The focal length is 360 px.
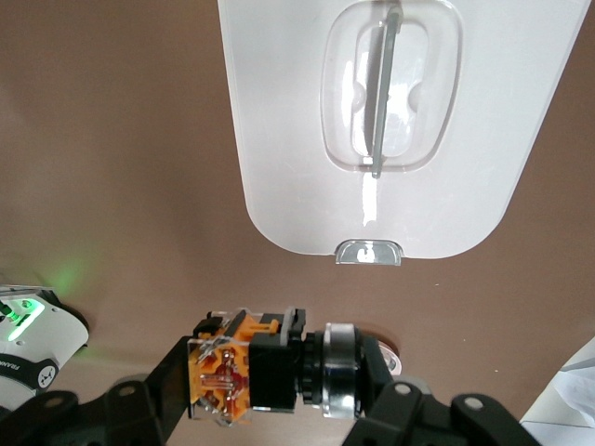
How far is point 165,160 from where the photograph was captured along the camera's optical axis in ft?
1.621

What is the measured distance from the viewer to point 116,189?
0.530 metres

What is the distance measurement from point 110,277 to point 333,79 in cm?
57.2

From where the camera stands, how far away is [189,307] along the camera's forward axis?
68.6cm

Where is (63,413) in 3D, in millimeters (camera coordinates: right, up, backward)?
(-66, -52, -99)

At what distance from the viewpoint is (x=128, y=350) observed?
0.799m

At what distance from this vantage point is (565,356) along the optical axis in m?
0.688

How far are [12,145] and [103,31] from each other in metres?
0.233

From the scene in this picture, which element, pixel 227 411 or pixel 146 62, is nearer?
pixel 227 411

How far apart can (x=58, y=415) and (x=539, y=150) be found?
1.715ft

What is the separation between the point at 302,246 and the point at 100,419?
26.7 centimetres

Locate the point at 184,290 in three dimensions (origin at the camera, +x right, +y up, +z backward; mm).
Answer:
(-212, -116, -657)

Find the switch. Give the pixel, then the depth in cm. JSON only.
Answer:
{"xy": [265, 367], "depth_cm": 12.5}

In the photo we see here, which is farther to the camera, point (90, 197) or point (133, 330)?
point (133, 330)

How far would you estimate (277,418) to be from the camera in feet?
3.113

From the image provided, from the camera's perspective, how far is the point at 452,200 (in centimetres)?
31.7

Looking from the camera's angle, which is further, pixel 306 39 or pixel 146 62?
pixel 146 62

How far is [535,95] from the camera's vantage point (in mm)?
258
